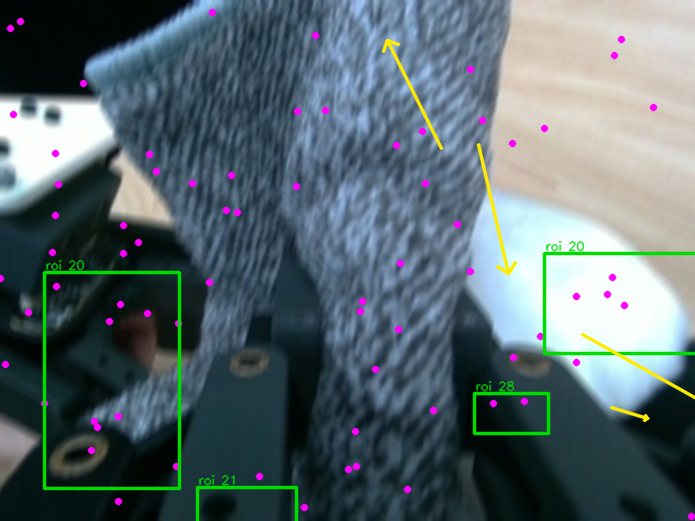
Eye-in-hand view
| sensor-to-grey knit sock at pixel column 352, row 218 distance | 7.6cm |
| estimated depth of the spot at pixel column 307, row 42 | 8.6cm |
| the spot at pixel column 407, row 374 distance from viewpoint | 7.1cm |
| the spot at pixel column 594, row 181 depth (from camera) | 24.8cm |
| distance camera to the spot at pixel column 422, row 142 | 7.4cm |
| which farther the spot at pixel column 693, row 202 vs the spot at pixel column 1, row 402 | the spot at pixel column 693, row 202 |
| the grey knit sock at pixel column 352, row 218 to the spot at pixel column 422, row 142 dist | 1.6cm |
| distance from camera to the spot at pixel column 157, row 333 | 18.8cm |
